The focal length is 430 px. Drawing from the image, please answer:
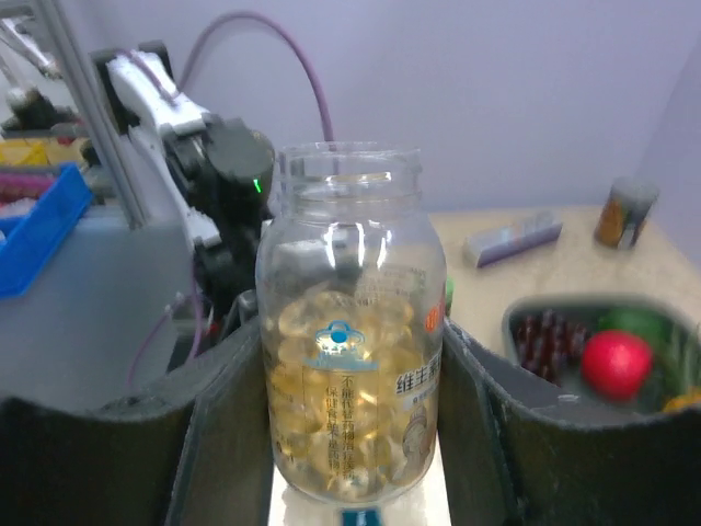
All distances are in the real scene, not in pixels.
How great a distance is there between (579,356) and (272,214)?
43.5cm

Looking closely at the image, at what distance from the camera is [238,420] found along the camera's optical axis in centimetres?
9.3

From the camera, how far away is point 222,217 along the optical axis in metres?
0.411

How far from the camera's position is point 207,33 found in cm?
67.7

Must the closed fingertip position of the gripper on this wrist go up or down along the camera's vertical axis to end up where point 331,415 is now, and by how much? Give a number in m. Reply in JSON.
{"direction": "down", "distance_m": 0.018}

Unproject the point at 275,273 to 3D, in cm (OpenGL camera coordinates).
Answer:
(-2.0, -0.1, -10.5)

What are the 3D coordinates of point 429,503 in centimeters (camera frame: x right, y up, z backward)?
(7.8, -25.7, -47.1)

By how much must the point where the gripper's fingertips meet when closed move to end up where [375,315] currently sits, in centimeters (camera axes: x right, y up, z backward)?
(0.5, 0.7, 5.0)

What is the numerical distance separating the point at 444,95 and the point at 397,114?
0.293ft

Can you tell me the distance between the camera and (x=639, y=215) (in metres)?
0.727

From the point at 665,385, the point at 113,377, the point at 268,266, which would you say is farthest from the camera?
the point at 113,377

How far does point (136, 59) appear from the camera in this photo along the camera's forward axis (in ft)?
1.729

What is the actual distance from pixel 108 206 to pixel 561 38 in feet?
3.140

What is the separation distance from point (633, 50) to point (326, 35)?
0.527 metres

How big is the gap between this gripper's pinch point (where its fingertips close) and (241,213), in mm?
275

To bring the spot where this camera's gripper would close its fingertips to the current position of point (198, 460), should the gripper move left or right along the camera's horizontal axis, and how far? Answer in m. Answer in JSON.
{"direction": "left", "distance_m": 0.025}

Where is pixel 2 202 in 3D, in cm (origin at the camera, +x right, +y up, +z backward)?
(-76.6, 14.5, -91.4)

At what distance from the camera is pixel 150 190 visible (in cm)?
85.1

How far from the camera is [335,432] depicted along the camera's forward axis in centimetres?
10.7

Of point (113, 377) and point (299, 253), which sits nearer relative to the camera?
point (299, 253)

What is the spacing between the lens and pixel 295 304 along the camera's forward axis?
102 mm

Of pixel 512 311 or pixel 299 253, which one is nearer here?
pixel 299 253

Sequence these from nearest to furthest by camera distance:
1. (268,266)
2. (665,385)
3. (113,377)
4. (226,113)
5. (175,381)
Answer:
(175,381) → (268,266) → (665,385) → (113,377) → (226,113)

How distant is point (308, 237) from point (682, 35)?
922mm

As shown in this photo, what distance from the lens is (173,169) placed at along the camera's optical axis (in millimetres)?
430

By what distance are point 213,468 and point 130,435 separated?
0.106 ft

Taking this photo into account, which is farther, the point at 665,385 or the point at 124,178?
the point at 124,178
